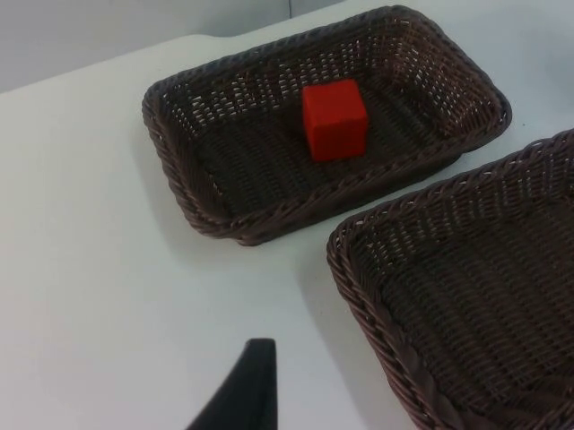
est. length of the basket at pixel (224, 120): 29.4 centimeters
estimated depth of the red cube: 48.1 centimeters
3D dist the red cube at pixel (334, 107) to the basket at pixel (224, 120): 12.2 centimeters
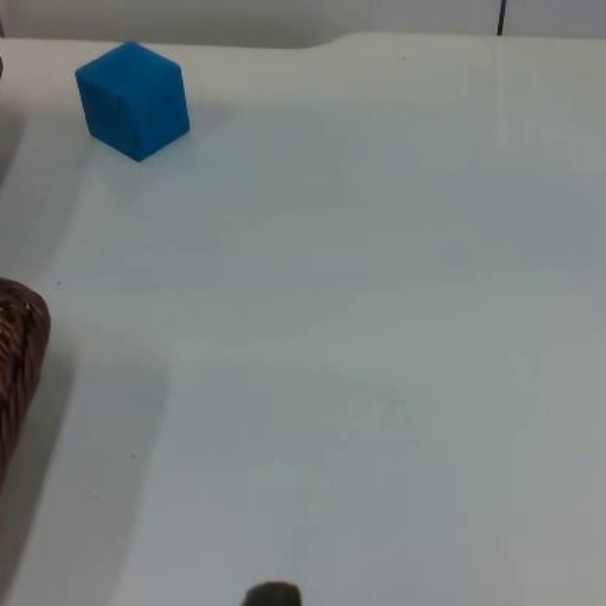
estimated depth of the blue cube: 59.2 centimeters
